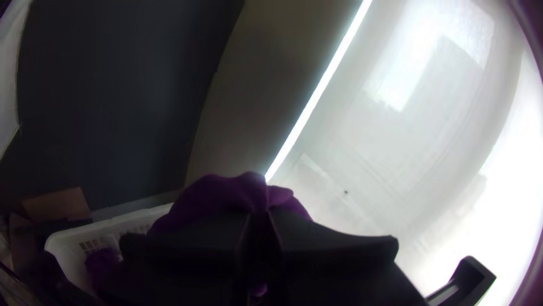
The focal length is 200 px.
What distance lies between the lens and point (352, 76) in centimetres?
50.4

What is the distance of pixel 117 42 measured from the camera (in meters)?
0.566

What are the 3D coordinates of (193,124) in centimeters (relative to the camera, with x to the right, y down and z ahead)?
(-37.4, -18.9, 108.8)

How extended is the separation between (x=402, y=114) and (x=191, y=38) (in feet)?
2.989

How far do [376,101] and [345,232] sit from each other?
0.428 meters

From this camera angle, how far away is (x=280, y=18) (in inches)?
24.88

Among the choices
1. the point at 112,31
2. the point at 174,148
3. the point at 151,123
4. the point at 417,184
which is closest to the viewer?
the point at 417,184

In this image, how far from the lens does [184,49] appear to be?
2.570 ft

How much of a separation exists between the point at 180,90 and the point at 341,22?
79.7cm

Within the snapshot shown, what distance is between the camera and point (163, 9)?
0.602 metres

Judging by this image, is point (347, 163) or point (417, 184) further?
point (347, 163)

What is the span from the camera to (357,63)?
48.6 cm

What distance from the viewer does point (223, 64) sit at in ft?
2.955

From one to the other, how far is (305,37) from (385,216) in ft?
2.135

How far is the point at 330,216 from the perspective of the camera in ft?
2.019

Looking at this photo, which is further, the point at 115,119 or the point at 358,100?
the point at 115,119

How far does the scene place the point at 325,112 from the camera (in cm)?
58.8

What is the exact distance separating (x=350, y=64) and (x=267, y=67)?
33.9 cm

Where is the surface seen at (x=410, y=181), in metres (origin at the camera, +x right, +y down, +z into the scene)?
(0.431, 0.069, 0.425)

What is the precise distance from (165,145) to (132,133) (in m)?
0.226

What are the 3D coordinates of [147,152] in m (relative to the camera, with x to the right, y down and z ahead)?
(-0.619, -0.026, 0.978)

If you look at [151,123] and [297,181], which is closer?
[297,181]

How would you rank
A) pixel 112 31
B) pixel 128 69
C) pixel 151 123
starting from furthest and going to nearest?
pixel 151 123 → pixel 128 69 → pixel 112 31
